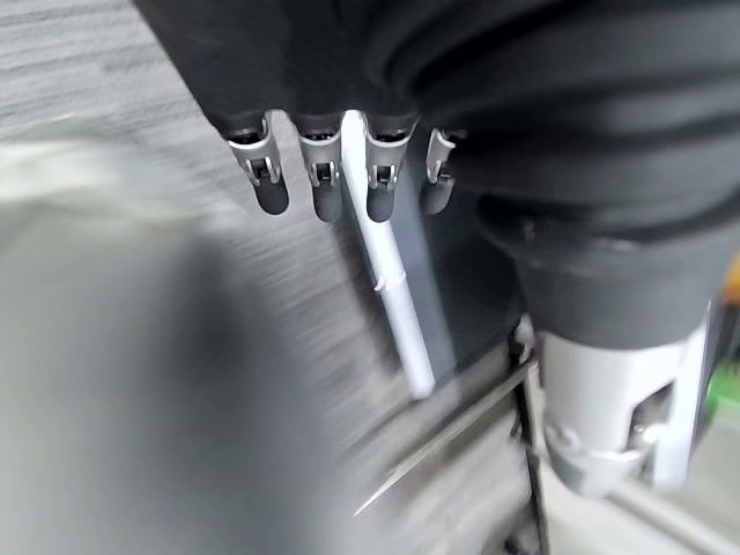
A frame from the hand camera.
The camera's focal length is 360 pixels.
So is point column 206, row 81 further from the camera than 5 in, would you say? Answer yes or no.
no
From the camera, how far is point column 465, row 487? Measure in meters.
About 1.034 m from the camera.
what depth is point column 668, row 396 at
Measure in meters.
Its depth is about 0.062 m.
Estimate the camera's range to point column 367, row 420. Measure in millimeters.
816 mm from the camera.
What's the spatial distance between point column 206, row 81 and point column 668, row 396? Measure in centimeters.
Somewhere around 10.7 cm.
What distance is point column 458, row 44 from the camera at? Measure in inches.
Roughly 1.9 in from the viewpoint.
